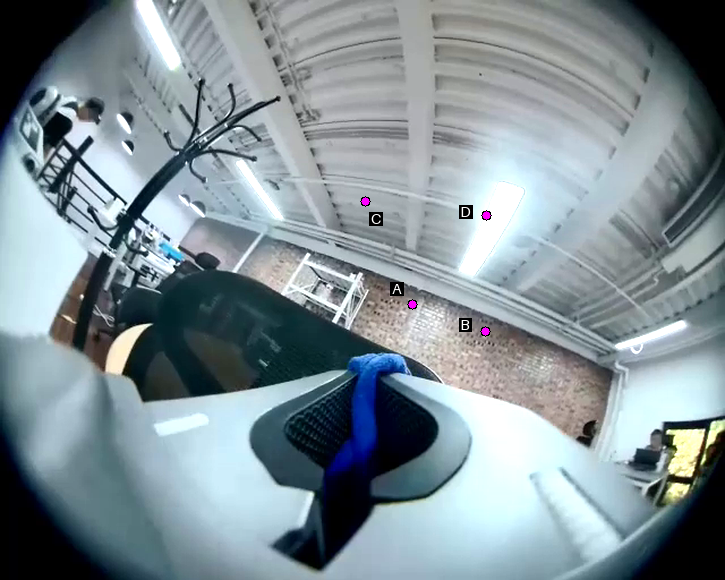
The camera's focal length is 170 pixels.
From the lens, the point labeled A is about 2.7 metres away.
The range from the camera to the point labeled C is 2.4 metres.
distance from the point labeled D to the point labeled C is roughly 1.7 metres
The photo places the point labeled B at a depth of 2.2 metres.
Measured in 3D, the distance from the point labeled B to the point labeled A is 1.2 metres.
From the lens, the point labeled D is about 1.1 metres away.
